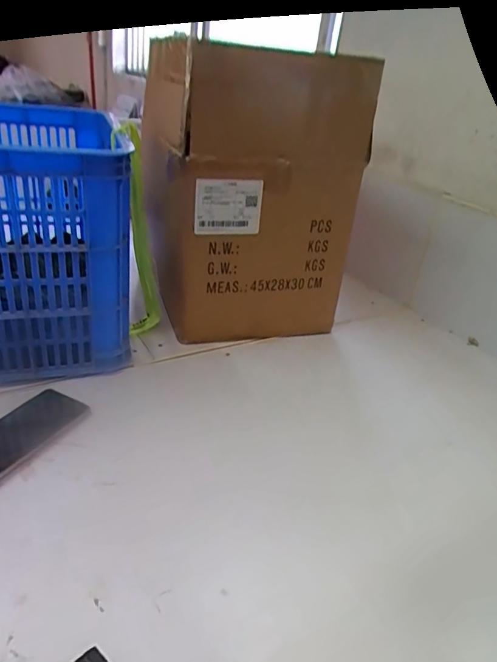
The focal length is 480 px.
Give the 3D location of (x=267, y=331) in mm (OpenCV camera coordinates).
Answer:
(33, 1, 852)

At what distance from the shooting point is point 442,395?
31.29 inches

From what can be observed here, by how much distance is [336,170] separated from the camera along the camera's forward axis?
730 mm

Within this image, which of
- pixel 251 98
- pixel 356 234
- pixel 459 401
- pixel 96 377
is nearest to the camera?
pixel 251 98

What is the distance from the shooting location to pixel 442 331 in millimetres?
946

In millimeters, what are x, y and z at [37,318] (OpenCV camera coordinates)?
(-278, -16, 635)

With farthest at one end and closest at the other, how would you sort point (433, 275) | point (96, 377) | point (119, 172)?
point (433, 275) > point (96, 377) > point (119, 172)

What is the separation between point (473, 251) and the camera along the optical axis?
34.89 inches

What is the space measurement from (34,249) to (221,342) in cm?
33.9

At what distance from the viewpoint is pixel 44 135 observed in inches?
37.47

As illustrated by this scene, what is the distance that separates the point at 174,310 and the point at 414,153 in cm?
60.7

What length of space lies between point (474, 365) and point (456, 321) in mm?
106

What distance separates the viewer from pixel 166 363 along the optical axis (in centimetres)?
75.7

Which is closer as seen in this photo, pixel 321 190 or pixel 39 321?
pixel 39 321

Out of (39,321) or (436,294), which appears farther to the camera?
(436,294)

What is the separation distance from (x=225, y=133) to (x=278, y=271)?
0.238 m

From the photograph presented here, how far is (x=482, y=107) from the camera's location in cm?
89.5

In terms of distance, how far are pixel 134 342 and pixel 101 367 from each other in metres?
0.092

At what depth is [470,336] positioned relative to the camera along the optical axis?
91.5cm

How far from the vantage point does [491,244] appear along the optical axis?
862 millimetres

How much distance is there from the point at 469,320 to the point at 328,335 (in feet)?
0.917

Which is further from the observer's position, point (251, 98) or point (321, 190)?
point (321, 190)

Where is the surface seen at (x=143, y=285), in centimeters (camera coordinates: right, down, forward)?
(-18.5, -8.0, 85.1)
